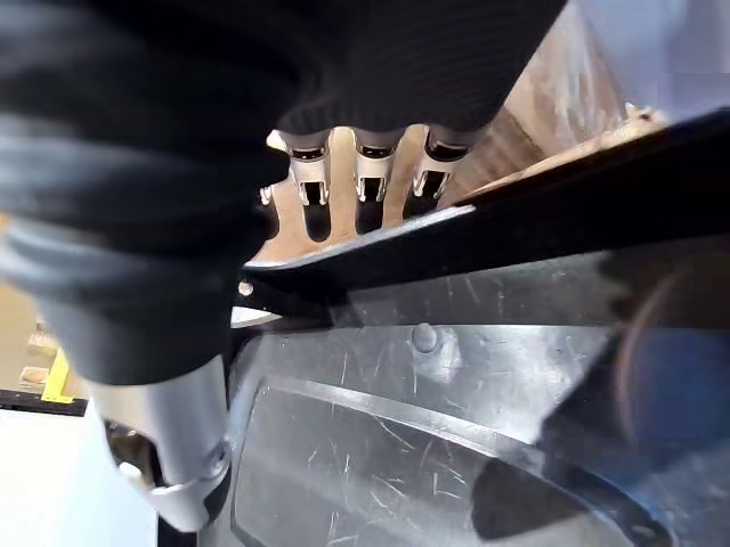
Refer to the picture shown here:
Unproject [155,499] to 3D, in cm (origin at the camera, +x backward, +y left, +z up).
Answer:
(-7.7, 4.1, -4.5)

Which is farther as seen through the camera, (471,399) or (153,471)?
(471,399)

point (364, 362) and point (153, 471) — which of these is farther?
point (364, 362)

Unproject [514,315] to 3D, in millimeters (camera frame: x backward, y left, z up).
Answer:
(-133, -62, -9)

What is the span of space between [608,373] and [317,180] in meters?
0.119

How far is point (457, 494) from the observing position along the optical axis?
0.132 m

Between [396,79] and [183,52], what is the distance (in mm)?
44

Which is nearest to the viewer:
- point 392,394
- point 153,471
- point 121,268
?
point 121,268

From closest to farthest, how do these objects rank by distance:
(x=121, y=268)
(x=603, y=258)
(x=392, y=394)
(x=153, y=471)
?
(x=121, y=268) < (x=153, y=471) < (x=603, y=258) < (x=392, y=394)

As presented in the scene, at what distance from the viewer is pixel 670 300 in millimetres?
103

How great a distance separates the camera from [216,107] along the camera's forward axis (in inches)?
1.83

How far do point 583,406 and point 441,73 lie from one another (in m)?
0.104

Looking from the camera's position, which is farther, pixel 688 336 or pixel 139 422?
pixel 688 336

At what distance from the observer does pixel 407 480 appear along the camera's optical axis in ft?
0.480

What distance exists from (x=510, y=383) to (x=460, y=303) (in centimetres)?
3.6

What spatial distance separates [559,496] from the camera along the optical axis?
0.363ft

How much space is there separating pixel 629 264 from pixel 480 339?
0.172ft

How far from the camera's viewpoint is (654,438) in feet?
0.323

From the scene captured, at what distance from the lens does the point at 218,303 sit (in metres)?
0.062

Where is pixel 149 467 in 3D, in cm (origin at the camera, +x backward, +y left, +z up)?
(-7.2, 3.9, -3.5)

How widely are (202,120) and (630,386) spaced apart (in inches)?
4.99

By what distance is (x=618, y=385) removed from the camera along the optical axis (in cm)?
10.7

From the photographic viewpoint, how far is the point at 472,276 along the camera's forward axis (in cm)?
14.7
